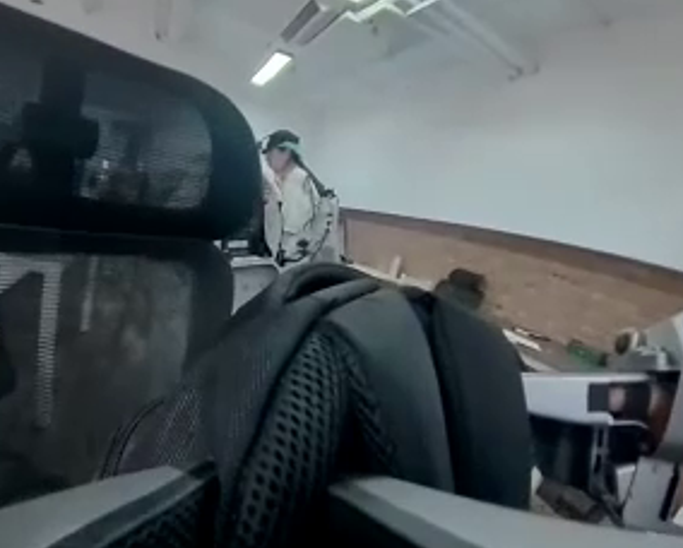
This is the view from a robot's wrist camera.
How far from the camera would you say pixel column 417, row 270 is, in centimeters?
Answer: 391.6 cm
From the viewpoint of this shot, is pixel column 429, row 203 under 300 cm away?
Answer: No
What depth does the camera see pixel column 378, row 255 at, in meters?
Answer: 4.457 m
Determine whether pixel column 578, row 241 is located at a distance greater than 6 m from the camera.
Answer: No
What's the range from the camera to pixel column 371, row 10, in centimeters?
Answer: 256.0 cm
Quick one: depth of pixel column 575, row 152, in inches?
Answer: 101.2 in
